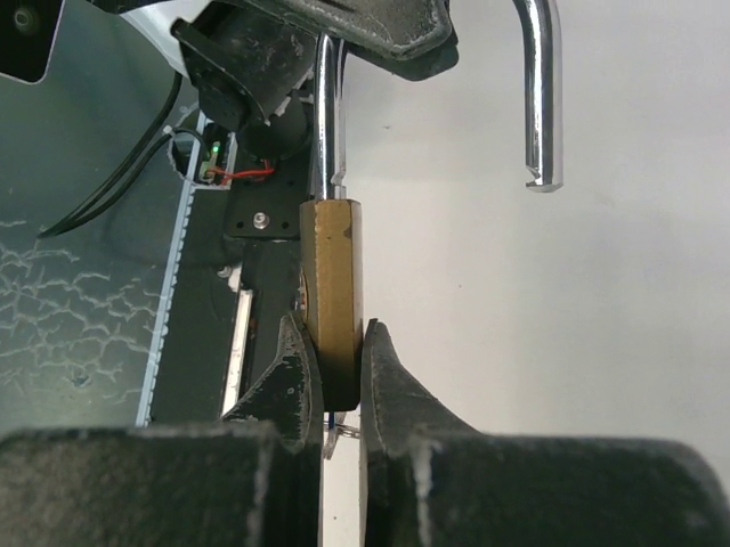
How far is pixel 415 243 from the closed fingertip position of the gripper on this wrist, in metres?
0.262

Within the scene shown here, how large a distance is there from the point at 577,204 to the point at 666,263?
7.8 cm

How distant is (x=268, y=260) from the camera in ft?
1.344

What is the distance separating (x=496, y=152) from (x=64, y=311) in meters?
0.396

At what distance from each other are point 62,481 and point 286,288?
0.372m

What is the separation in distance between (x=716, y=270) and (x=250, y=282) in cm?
35.8

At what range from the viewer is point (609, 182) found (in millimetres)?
402

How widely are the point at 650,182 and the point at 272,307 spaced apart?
0.320 metres

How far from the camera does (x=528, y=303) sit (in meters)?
0.378

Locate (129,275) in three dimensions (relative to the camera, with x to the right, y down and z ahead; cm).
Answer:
(-20.5, 0.1, 42.0)

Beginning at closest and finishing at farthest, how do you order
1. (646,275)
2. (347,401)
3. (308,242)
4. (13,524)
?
1. (13,524)
2. (347,401)
3. (308,242)
4. (646,275)

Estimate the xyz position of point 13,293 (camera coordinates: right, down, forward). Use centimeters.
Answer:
(-31.5, 1.8, 42.7)

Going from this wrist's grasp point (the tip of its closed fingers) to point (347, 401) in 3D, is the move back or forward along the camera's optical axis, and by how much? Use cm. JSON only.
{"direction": "back", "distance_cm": 6.3}

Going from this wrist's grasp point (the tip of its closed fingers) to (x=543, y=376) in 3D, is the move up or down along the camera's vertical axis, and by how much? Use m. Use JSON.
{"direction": "down", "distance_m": 0.058}

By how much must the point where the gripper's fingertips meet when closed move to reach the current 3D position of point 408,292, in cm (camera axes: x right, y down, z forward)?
(4.0, -0.2, 24.2)

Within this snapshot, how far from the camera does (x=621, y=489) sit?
0.032 metres

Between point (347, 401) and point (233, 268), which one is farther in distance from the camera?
point (233, 268)

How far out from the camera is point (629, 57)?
43.7cm

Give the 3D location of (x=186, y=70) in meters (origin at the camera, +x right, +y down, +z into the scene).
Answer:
(-0.124, -0.141, 0.337)

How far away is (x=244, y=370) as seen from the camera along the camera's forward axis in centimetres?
38.3

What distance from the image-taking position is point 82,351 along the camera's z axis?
40.1 cm

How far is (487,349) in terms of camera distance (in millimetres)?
370

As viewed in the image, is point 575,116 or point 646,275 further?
point 575,116

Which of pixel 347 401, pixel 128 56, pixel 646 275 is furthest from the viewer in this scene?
pixel 128 56

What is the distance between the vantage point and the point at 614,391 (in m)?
0.351

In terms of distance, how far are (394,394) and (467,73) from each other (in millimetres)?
426

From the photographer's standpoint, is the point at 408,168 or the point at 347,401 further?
the point at 408,168
